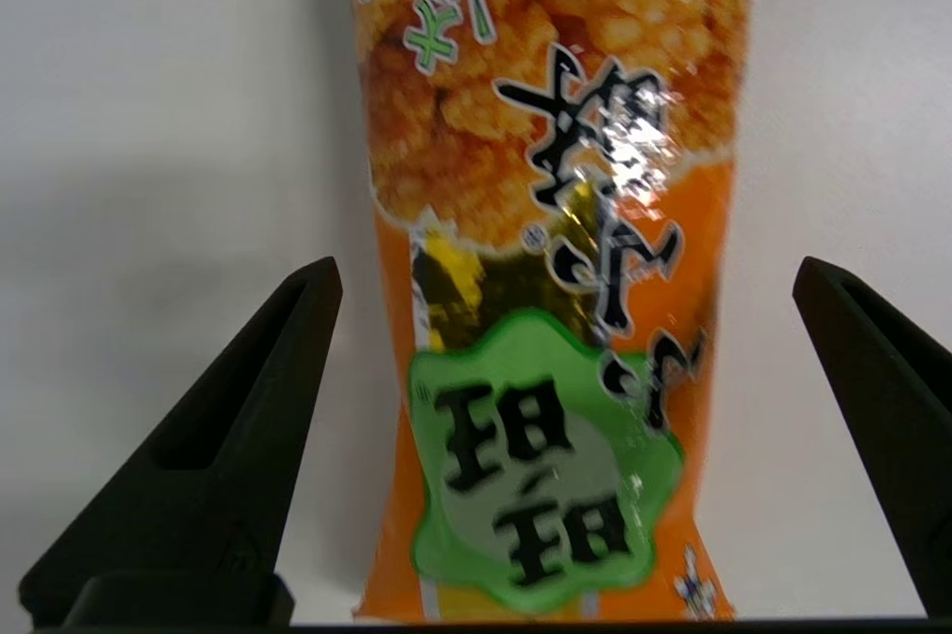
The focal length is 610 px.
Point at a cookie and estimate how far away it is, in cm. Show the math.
Position in the image: (558, 288)
Edge pixels: (385, 291), (718, 291)
Apparent span = 718 - 385 = 333 px
Physical span ≈ 7.5 cm
Depth = focal length × physical span / apparent span = 610 × 7.5 / 333 = 13.7 cm
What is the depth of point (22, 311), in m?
0.180
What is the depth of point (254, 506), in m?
0.081
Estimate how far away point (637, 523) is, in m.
0.139
